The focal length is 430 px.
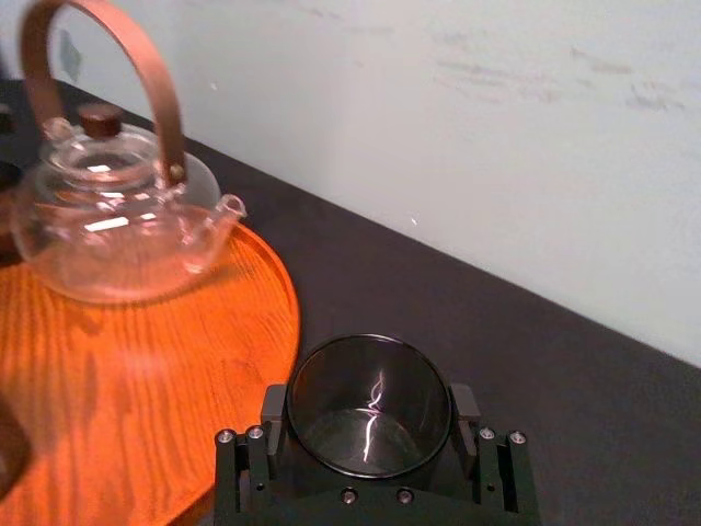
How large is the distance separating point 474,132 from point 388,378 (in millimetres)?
242

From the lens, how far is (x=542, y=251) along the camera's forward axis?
0.36 m

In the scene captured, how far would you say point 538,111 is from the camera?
32.1 centimetres

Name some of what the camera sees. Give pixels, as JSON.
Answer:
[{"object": "glass", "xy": [369, 398]}]

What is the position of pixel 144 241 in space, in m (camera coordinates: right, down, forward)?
(-0.138, -0.019, 0.283)

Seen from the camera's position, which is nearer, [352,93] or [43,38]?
[43,38]

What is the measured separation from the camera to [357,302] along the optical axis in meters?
0.34

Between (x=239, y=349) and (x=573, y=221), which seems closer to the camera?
(x=239, y=349)

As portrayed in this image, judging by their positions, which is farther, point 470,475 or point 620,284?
point 620,284

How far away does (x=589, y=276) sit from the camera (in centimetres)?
35.0

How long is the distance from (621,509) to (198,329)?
272mm

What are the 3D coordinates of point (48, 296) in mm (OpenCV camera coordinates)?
(-218, 19, 306)

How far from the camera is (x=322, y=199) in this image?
47.1 centimetres

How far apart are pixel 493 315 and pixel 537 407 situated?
0.283 ft

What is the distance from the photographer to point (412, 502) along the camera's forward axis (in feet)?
0.40

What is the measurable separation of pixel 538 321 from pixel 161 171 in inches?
11.70

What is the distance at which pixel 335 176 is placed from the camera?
465mm

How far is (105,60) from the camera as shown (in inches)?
24.85
